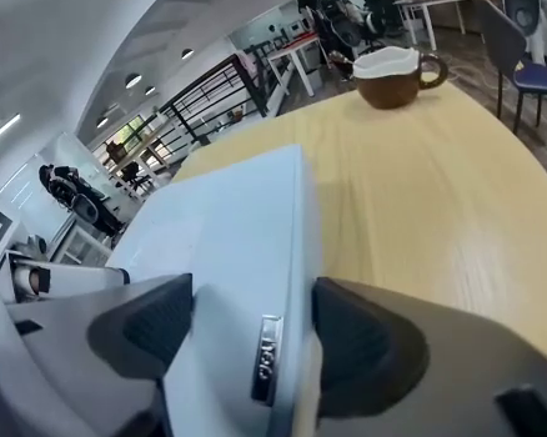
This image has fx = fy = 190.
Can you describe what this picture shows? A gripper's dark-padded fingers are on either side of a pale blue-white box-like object on a wooden table, with a brown and white cup farther back and an open room with chairs, desks and railings behind.
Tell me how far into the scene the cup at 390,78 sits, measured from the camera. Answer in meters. 0.176 m.
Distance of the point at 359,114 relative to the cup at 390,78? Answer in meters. 0.077 m.
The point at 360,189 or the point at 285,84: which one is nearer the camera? The point at 360,189.
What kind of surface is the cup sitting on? It is sitting on a light, yellowish wooden tabletop.
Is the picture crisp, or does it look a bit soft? It looks a bit soft, with fine details smeared.
